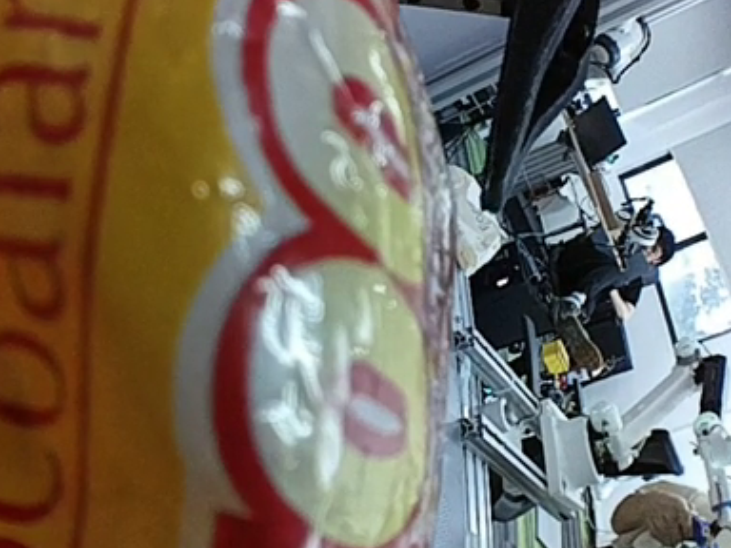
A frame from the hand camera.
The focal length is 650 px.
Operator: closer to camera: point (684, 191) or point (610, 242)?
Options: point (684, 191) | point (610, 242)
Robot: point (610, 242)
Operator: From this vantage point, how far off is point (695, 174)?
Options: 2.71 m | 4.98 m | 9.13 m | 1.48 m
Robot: 4.98 m
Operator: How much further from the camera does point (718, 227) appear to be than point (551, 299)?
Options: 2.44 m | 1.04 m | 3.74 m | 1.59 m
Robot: 1.59 m
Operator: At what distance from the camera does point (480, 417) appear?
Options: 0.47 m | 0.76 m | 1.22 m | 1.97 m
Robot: 0.76 m
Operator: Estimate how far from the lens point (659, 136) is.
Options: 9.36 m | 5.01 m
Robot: 5.01 m
